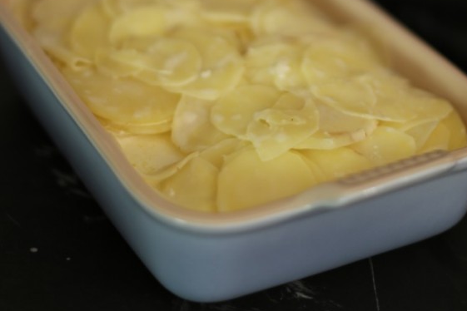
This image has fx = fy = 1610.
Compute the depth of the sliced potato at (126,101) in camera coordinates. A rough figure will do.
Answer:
Approx. 93cm.
